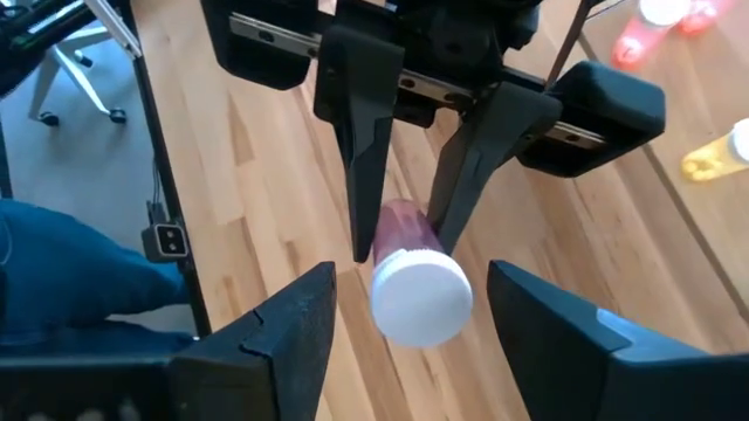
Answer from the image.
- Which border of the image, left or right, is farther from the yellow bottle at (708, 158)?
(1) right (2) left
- (2)
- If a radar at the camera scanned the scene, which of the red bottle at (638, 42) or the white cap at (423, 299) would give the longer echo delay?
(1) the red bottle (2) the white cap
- (1)
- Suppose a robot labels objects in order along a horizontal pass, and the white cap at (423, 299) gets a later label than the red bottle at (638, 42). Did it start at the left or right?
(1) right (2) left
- (1)
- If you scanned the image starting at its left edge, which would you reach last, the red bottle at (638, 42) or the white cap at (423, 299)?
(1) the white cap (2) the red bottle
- (2)
